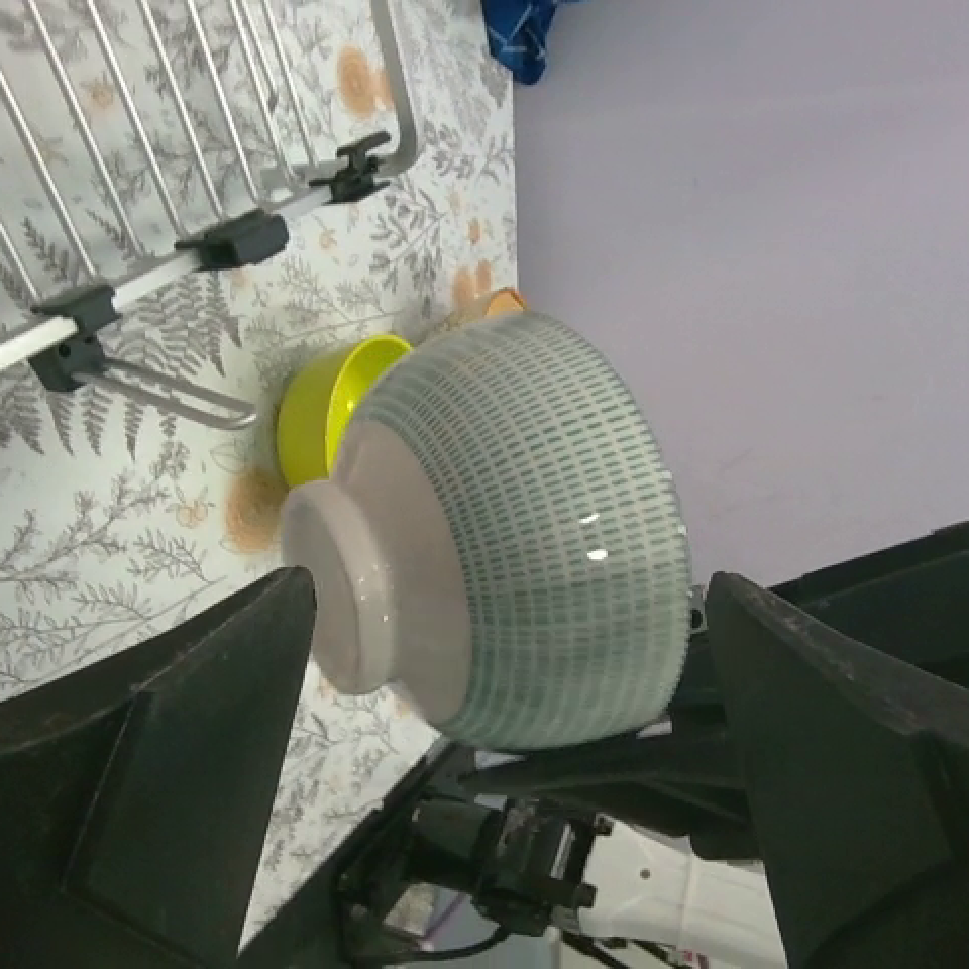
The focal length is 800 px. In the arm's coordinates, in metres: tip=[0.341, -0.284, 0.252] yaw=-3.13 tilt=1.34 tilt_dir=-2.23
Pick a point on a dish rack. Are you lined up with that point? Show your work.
Dish rack: pixel (57, 342)
Going straight down, the gripper lands at: (502, 587)
Offset right in the image ≈ 0.030 m (measured in the arm's xy plane; from this camera angle, the point appears left of the landing spot)
Offset up in the image ≈ 0.061 m
Image right, in the arm's axes = (cos(yaw), sin(yaw)) = (cos(-3.13), sin(-3.13)) = (-1.000, -0.012)
Image up, in the arm's axes = (-sin(yaw), cos(yaw)) = (0.012, -1.000)
Move = offset right × image right + offset up × image up = 0.030 × (-1.000, -0.012) + 0.061 × (0.012, -1.000) = (-0.029, -0.061) m
New position = tip + move = (0.341, -0.284) + (-0.029, -0.061) = (0.312, -0.345) m
Length of the move = √((-0.029)² + (-0.061)²) = 0.068 m
Lined up (within 0.02 m)? 0.068 ≥ 0.02, so no
